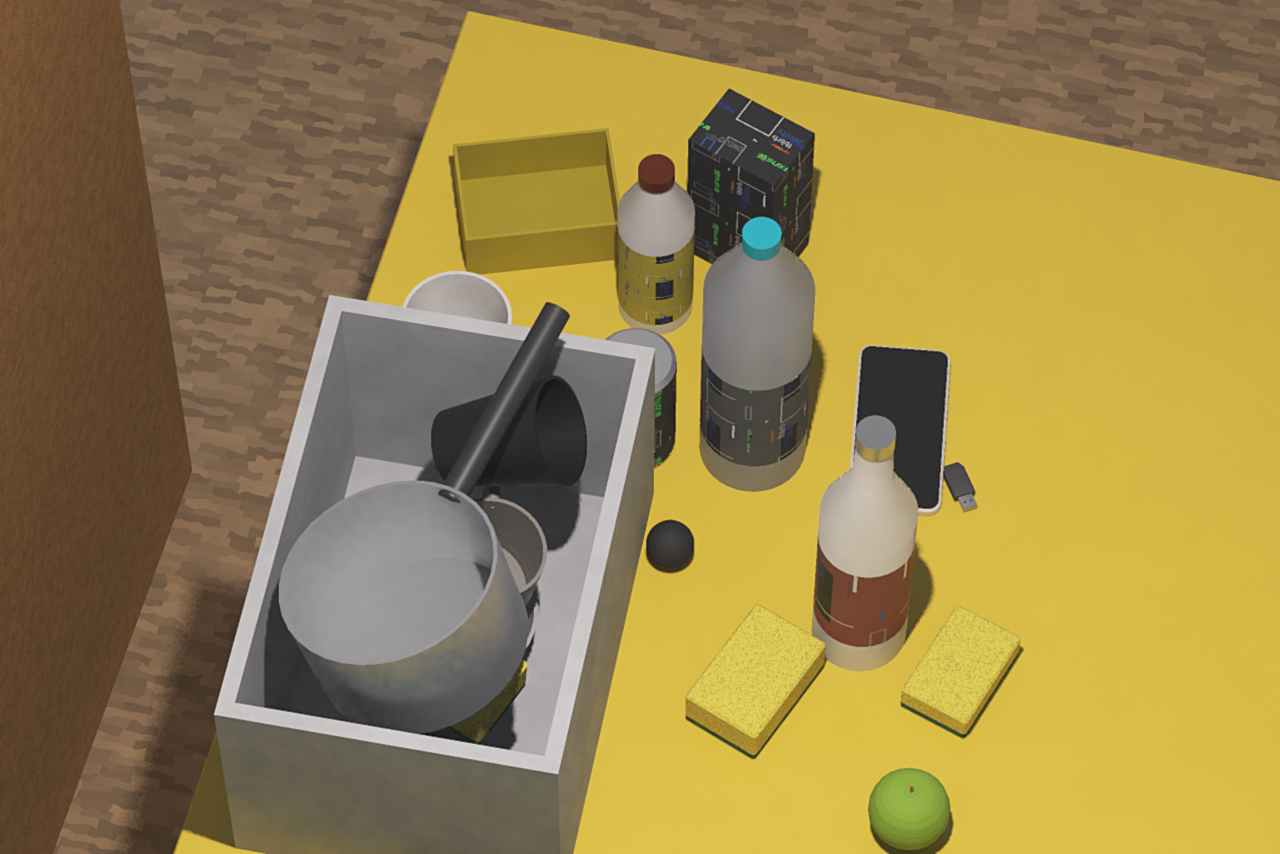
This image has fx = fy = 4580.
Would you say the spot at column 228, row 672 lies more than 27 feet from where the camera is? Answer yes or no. No.
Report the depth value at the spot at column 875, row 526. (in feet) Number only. 11.5
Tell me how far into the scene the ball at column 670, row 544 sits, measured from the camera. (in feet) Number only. 12.1
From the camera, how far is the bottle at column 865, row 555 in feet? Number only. 11.5
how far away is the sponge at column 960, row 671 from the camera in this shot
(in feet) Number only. 11.9
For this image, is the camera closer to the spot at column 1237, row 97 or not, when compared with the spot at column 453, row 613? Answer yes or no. No.
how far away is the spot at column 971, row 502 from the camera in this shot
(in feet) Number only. 12.3
